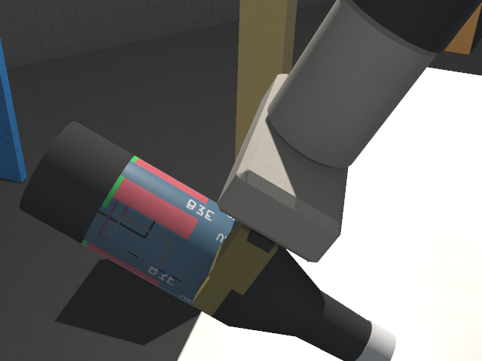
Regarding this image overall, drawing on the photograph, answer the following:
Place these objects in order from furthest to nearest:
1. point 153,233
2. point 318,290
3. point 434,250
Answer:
point 434,250 → point 318,290 → point 153,233

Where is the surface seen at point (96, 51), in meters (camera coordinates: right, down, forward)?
(-0.652, -0.584, 2.964)

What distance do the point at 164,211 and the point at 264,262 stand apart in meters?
0.073

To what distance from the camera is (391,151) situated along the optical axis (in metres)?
0.961

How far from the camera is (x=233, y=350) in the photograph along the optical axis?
650 millimetres

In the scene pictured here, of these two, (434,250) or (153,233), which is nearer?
(153,233)

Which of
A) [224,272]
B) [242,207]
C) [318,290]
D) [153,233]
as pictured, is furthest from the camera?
[318,290]

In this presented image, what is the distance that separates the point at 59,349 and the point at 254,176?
55.96 inches

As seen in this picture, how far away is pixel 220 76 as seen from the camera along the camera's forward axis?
9.180 ft

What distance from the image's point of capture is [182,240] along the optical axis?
14.19 inches

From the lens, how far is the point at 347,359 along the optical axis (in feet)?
1.286

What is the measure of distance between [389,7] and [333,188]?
0.087 meters

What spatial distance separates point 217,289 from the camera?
34.5 cm

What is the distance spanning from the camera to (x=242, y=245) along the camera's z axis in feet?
1.032

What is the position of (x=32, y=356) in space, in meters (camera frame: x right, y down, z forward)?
(-0.493, 0.418, 1.554)

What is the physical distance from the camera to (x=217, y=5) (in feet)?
10.508

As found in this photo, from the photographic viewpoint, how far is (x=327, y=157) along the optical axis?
317 millimetres

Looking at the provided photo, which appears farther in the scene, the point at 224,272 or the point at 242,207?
the point at 224,272

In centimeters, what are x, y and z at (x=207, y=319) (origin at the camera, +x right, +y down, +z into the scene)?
(-3.5, 14.5, 68.3)

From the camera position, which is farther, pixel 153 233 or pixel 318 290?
pixel 318 290

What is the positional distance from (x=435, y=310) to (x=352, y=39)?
48.8 cm

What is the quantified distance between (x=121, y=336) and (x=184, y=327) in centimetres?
15.7

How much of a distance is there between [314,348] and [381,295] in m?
0.111
